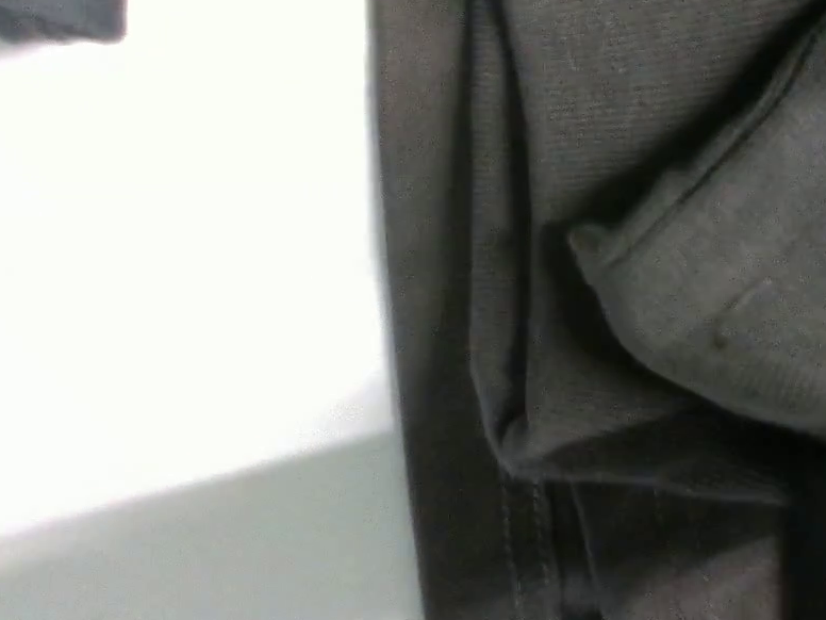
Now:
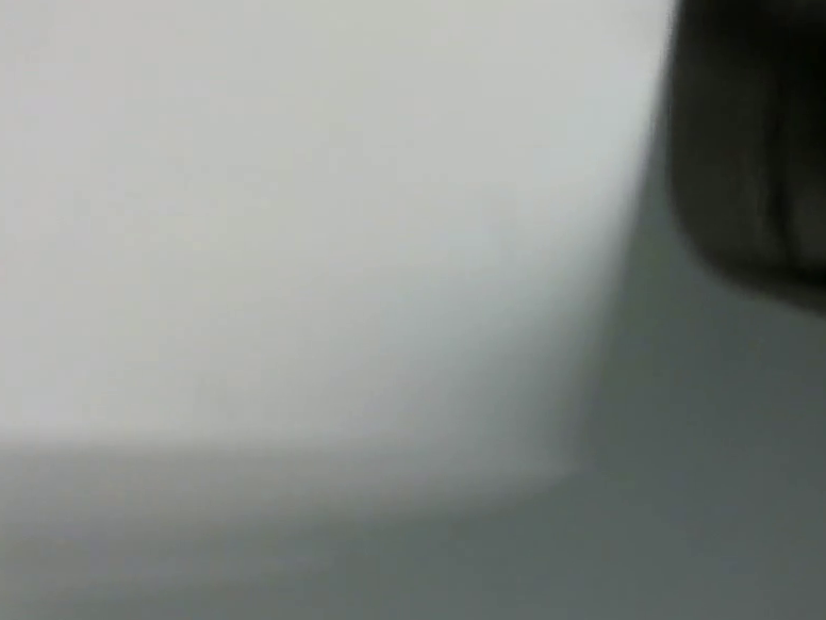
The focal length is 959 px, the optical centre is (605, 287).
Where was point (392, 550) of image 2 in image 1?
out of view
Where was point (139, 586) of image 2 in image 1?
out of view
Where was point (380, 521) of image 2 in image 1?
out of view
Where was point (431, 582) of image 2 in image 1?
out of view
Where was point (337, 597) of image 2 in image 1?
out of view
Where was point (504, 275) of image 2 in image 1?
out of view
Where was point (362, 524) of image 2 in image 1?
out of view
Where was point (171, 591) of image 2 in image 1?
out of view
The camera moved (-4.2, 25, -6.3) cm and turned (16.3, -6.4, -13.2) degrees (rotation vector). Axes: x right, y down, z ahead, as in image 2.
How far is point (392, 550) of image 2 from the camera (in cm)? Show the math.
In image 1: out of view, so can't triangulate
Depth ≈ 21.7 cm
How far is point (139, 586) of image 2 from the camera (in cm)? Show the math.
In image 1: out of view, so can't triangulate
Depth ≈ 20.5 cm
